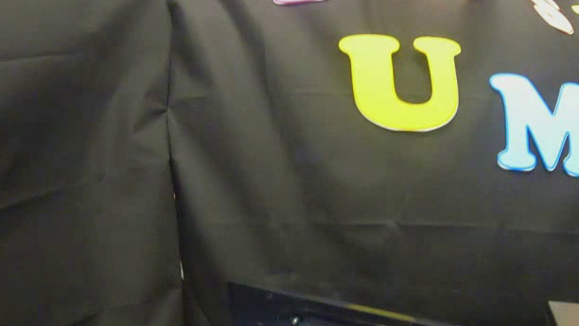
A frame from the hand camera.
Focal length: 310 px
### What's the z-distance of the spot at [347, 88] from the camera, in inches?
In this image, the depth of the spot at [347, 88] is roughly 32.3in.

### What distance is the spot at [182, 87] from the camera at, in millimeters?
The range from the camera to the spot at [182, 87] is 825mm.

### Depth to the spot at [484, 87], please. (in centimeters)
Measured from the camera, the spot at [484, 87] is 71.2cm away.

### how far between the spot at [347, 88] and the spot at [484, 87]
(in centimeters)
Measured in 3D, the distance from the spot at [347, 88] to the spot at [484, 87] is 39.1cm.

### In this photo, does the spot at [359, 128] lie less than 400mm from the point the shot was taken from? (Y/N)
N

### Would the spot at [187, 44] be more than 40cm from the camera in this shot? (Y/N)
Y

